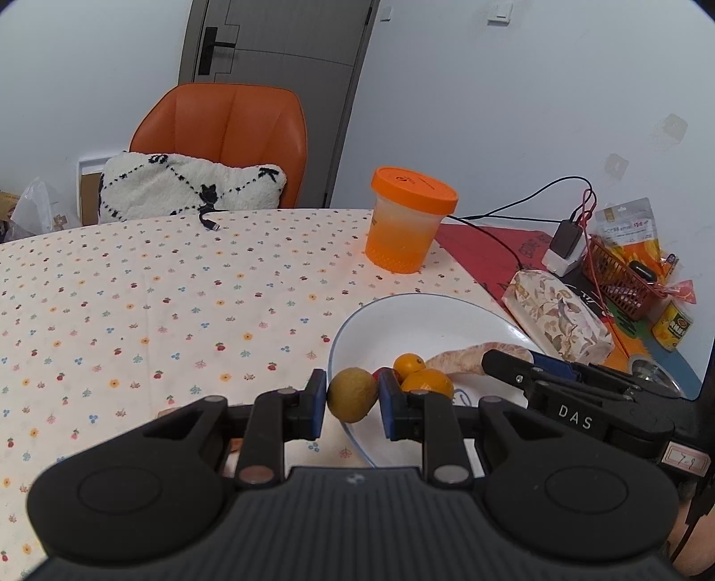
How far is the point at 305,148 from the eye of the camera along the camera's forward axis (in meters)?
0.723

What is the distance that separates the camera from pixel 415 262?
39.8 cm

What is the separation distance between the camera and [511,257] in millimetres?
532

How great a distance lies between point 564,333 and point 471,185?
0.829m

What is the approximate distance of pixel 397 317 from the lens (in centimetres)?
28.5

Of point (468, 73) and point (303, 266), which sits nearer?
point (303, 266)

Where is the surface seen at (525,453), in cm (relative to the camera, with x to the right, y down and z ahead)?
(3.8, 3.5, 6.1)

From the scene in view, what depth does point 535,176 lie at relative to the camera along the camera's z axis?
792 mm

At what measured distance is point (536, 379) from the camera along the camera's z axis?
0.177 metres

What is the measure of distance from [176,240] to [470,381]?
353 mm

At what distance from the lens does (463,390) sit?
0.857ft

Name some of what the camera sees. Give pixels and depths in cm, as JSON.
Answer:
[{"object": "yellow-green fruit", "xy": [352, 396], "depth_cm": 13.7}]

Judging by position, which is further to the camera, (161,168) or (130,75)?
(130,75)

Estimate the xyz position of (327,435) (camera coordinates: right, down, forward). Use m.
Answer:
(-0.019, 0.093, 0.212)

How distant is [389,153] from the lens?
4.434 ft

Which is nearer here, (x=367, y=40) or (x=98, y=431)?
(x=98, y=431)

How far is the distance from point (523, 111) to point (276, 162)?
0.716m

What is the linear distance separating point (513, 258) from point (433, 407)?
1.684ft
